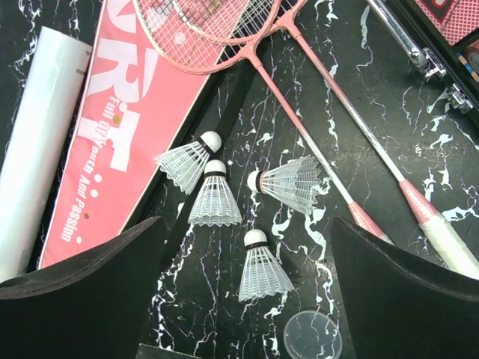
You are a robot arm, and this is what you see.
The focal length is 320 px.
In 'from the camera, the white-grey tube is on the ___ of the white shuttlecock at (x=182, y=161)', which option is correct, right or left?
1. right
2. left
2
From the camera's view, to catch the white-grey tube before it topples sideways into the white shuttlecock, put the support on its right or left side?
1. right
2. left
1
